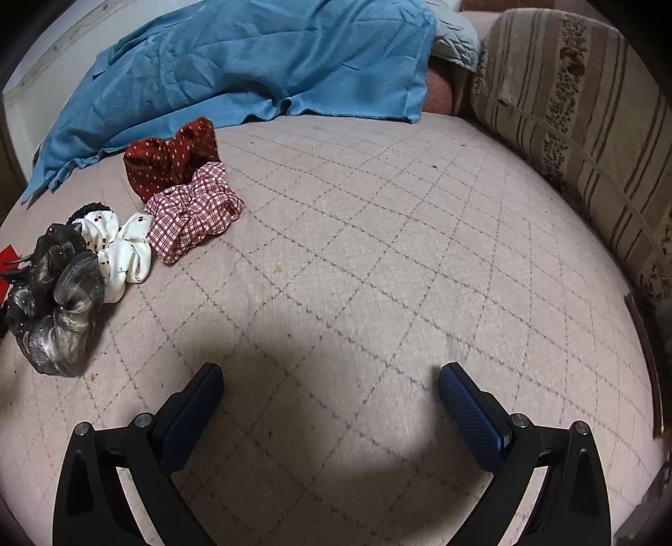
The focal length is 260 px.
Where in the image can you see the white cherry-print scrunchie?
(119, 251)

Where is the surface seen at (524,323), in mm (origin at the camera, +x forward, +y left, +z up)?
(124, -118, -21)

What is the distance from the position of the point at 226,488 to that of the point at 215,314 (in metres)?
0.090

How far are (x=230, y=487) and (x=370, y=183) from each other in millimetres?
230

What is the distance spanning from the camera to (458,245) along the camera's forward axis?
0.538 ft

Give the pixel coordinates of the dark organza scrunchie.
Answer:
[58,303]

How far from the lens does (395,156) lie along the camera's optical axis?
0.245 m

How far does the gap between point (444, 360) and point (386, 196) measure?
0.452 ft

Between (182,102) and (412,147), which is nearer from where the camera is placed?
(412,147)

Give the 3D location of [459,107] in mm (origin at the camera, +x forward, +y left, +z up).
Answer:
(430, -295, 421)

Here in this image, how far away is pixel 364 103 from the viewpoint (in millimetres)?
351

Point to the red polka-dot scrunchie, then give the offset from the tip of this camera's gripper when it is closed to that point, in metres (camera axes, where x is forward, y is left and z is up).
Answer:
[172, 157], offset (0.021, 0.123, 0.137)

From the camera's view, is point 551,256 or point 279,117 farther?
point 279,117

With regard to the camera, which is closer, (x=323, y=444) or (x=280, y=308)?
(x=323, y=444)

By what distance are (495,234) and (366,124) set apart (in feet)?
0.812

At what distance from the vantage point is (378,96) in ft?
1.130

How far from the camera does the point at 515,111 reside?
0.284 meters

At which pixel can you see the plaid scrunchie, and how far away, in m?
(193, 212), 0.150 m

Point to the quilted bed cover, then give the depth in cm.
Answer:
(378, 261), 15.4 cm

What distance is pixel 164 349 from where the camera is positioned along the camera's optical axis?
117 mm

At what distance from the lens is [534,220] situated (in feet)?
0.635

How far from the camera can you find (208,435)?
9.2 centimetres
